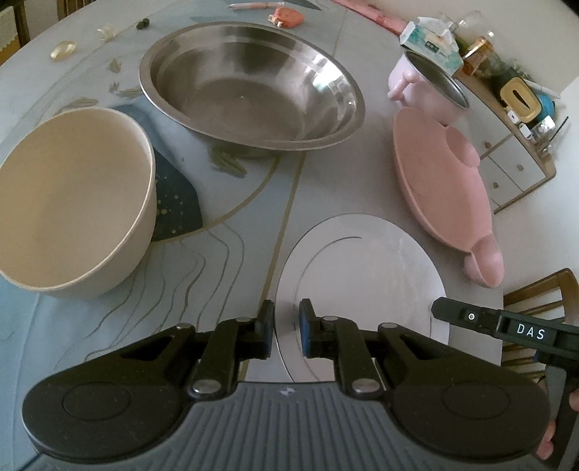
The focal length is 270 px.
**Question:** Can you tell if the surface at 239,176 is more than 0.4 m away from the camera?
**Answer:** No

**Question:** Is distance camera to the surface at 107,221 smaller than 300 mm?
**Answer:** Yes

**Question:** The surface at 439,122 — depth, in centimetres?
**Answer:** Somewhere near 31.0 cm.

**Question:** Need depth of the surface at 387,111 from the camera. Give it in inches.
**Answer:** 12.8 in from the camera.

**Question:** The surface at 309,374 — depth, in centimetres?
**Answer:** Around 16.1 cm.

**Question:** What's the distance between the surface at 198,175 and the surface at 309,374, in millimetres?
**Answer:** Just about 162 mm.

